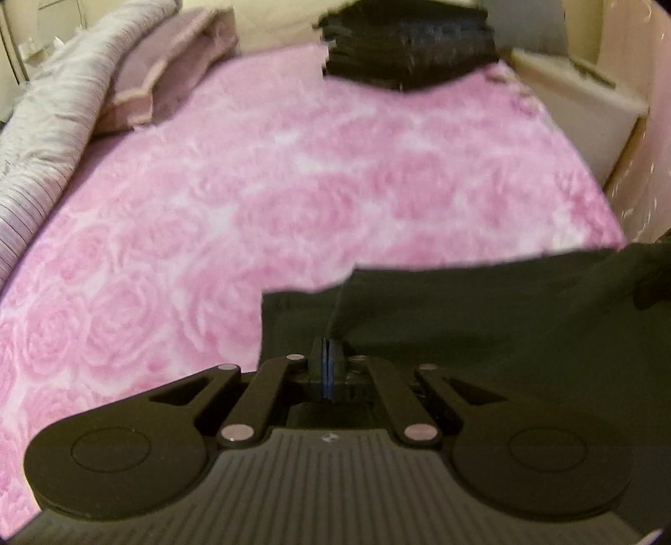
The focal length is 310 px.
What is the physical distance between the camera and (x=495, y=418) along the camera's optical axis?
57mm

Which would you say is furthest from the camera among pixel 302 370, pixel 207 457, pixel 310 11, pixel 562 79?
pixel 310 11

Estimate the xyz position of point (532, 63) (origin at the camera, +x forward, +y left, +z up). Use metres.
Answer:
(0.551, -0.523, 0.524)

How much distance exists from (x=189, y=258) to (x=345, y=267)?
0.147 meters

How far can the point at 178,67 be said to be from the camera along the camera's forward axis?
22.15 inches

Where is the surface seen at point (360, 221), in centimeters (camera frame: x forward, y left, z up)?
(26.2, -2.5, 3.9)

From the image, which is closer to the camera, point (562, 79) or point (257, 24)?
point (562, 79)

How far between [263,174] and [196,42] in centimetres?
62.4

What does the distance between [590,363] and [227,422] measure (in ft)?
0.665

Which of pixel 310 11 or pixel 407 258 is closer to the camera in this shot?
pixel 407 258

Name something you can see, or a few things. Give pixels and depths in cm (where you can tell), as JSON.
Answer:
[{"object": "black garment", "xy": [482, 319]}, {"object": "pink rose-patterned bed", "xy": [260, 210], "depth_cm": 29.3}, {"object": "pink pillow", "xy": [168, 80], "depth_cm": 53.8}, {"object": "rolled striped duvet", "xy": [46, 122]}]

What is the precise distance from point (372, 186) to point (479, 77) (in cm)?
40.4

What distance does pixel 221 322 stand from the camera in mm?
222

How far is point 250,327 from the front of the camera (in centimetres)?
21.5

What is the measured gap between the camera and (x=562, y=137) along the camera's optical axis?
329 millimetres

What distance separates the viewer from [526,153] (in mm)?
306

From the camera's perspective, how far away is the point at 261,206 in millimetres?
297

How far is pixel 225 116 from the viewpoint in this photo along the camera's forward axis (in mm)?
473
